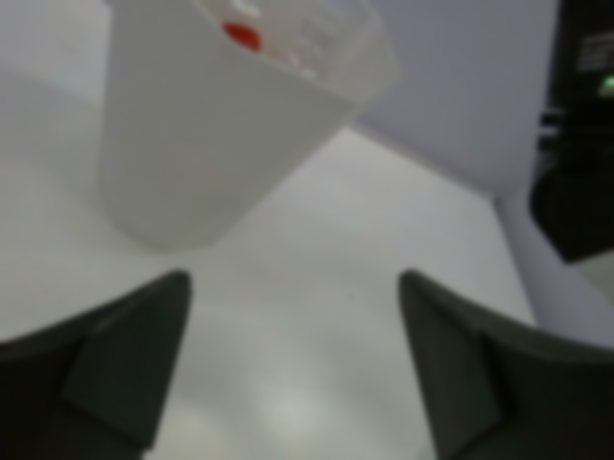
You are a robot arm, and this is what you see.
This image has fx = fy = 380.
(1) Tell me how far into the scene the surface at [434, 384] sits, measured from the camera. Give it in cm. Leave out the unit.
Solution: 11.2
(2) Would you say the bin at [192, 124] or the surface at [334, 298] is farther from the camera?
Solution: surface at [334, 298]
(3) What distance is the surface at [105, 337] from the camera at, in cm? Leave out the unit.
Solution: 8.9
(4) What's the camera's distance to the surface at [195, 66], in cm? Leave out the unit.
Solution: 21.4
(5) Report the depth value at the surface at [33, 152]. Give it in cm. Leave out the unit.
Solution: 39.4
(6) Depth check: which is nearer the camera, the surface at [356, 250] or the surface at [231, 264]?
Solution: surface at [231, 264]
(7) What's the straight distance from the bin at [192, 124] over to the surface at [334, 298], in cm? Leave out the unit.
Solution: 34.4
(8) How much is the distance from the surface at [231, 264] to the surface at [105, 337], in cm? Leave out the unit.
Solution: 37.9
